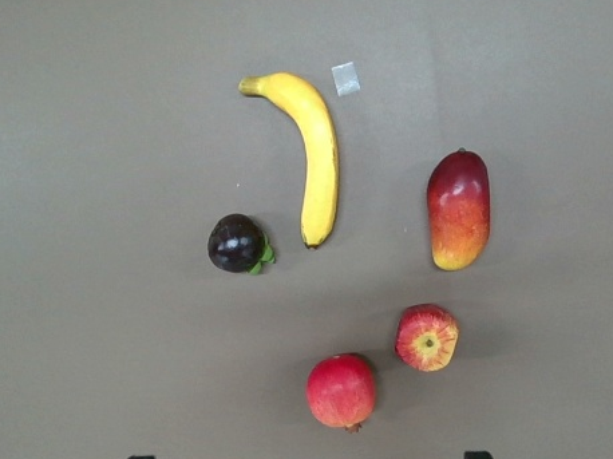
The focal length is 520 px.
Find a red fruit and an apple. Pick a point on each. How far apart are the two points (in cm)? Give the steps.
Red fruit: pixel (340, 384), depth: about 54.8 cm
Apple: pixel (427, 333), depth: about 53.1 cm
Difference across the image: about 10.5 cm
Depth difference = 54.8 - 53.1 = 1.7 cm
Total distance = sqrt(difference across the image^2 + depth difference^2) = sqrt(10.5^2 + 1.7^2) = 10.6 cm
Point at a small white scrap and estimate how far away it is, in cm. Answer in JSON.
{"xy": [347, 82], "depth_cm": 54.2}
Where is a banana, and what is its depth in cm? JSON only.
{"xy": [287, 90], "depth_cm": 52.4}
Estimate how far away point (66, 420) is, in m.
0.649
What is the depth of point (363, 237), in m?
0.574
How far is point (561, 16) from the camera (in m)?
0.513
